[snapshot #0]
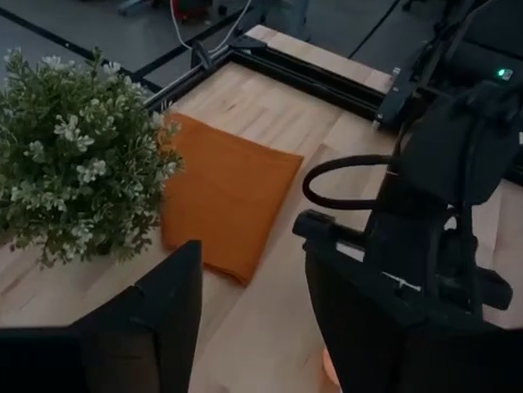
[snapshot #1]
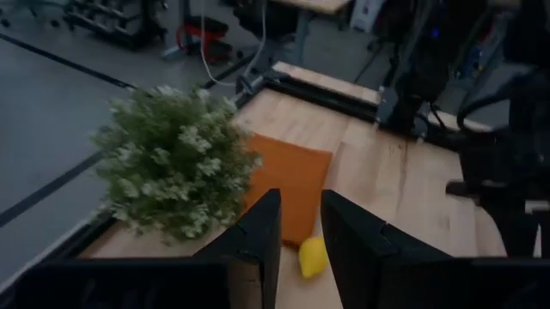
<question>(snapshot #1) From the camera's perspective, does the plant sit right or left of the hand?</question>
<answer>Left</answer>
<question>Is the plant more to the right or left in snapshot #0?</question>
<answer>Left</answer>
